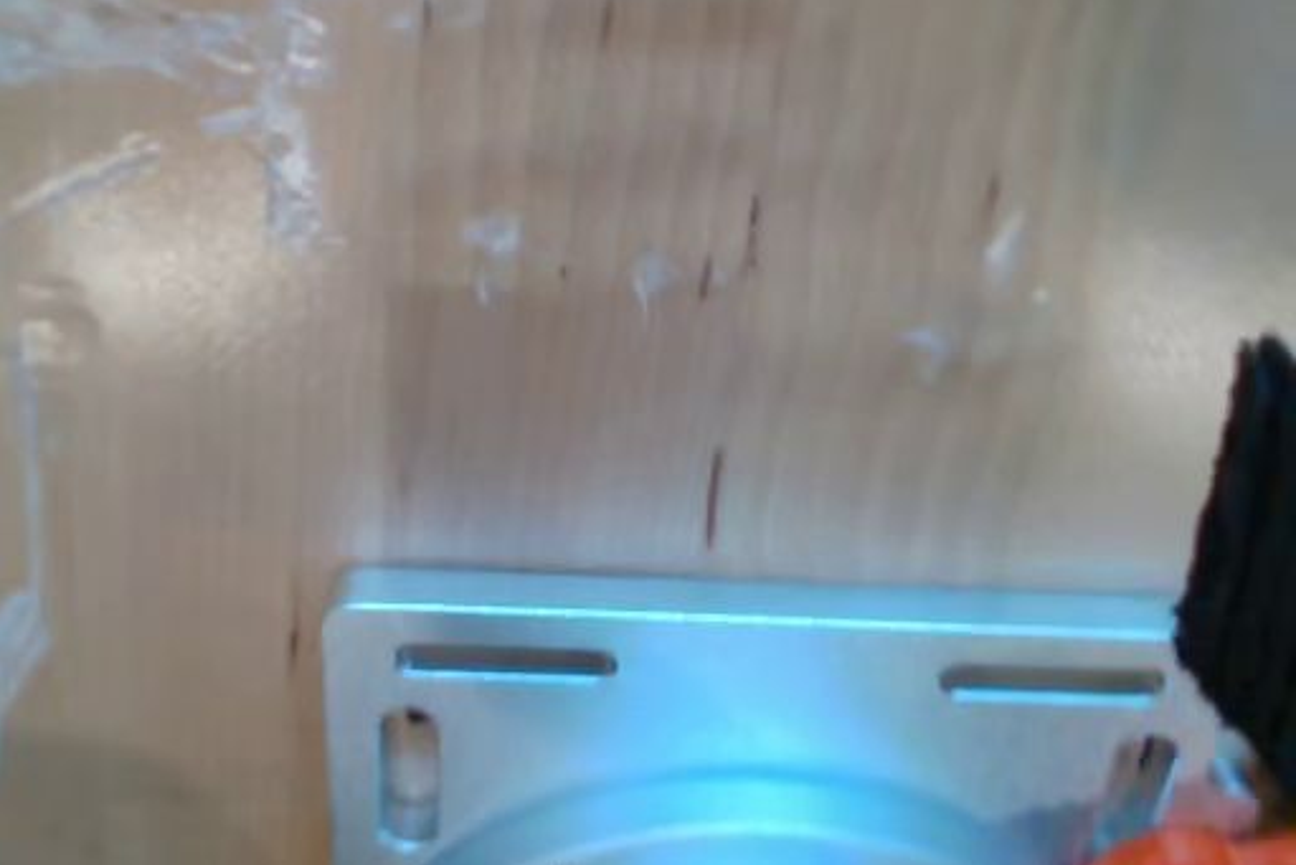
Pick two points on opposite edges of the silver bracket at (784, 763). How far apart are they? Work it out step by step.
Real size ≈ 13.0 cm
Edge pixels: (328, 763), (1241, 763)
Size in pixels = 1241 - 328 = 913 px
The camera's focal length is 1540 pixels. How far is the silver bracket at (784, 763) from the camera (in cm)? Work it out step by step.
Distance from the camera = focal length · real size / size in pixels = 1540 · 13.0 / 913 = 21.9 cm
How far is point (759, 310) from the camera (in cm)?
18.9
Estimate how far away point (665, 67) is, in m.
0.17
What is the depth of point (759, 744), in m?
0.22
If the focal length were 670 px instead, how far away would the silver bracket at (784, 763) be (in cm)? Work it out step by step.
Distance from the camera = focal length · real size / size in pixels = 670 · 13.0 / 913 = 9.5 cm
